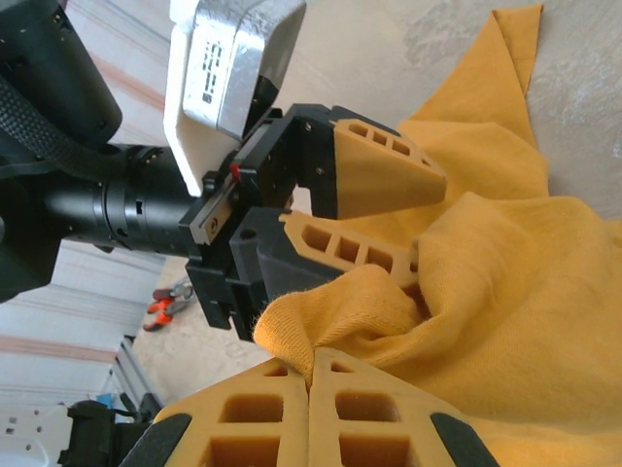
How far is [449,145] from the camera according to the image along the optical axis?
270 millimetres

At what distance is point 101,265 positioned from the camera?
2.466 ft

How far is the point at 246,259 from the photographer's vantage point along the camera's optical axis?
131 mm

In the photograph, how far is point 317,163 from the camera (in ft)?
0.669

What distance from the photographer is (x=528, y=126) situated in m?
0.291

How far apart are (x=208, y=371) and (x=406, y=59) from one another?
18.24 inches

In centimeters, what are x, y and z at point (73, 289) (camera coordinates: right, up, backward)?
(-45.1, -11.2, -72.8)

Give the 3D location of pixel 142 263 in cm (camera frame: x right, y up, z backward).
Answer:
(-34.7, -6.7, -79.7)

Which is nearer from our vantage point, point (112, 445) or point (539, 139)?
point (539, 139)

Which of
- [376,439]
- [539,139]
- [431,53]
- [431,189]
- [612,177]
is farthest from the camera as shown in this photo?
[431,53]

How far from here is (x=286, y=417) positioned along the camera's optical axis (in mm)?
65

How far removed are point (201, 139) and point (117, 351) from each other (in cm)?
79.1

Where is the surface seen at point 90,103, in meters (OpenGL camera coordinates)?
(-0.091, 0.053, -0.159)

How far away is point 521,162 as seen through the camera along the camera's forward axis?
0.254 meters

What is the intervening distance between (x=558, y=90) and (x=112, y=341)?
33.24 inches

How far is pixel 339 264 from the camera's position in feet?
0.410

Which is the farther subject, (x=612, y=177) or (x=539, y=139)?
(x=539, y=139)

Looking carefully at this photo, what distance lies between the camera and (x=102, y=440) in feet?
1.506

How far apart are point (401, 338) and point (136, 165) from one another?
143mm

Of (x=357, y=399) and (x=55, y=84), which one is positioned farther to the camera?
(x=55, y=84)

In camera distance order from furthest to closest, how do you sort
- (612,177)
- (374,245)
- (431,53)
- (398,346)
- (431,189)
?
(431,53), (612,177), (431,189), (374,245), (398,346)

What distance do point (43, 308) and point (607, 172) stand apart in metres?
0.845

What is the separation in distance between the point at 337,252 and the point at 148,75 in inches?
30.29
